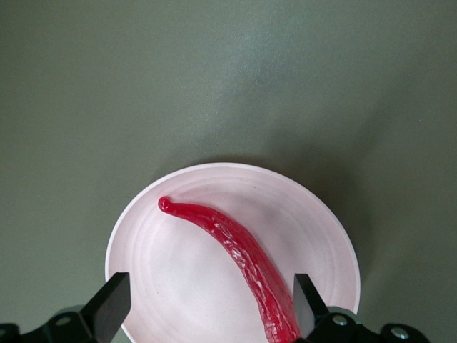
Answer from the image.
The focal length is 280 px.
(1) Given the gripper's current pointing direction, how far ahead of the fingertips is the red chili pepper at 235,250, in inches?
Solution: 2
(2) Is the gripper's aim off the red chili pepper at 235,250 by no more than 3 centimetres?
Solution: yep
